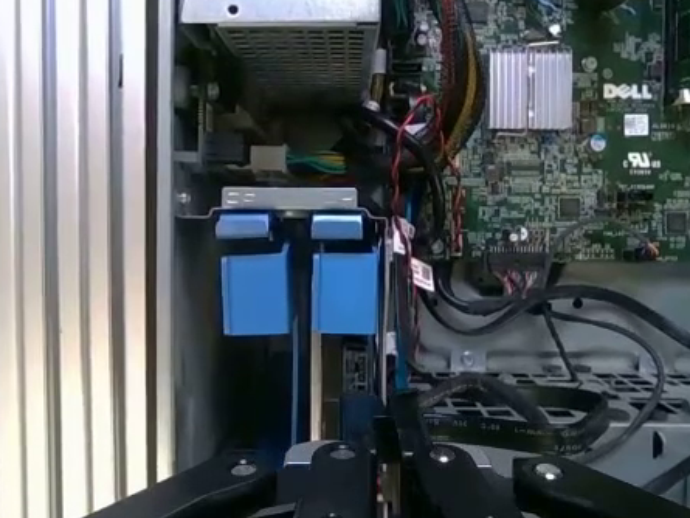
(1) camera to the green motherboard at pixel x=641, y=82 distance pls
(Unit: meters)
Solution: In this image, the depth of the green motherboard at pixel x=641, y=82 is roughly 0.333 m.
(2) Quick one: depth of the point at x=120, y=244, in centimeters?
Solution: From the viewpoint of this photo, the point at x=120, y=244 is 35.5 cm away.
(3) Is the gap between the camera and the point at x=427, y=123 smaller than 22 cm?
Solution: Nope
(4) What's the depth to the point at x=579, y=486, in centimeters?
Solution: The point at x=579, y=486 sits 10.1 cm from the camera.
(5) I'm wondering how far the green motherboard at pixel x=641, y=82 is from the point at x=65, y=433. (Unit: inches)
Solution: The distance from the point at x=65, y=433 to the green motherboard at pixel x=641, y=82 is 15.0 in.
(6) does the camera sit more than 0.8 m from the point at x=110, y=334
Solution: Nope
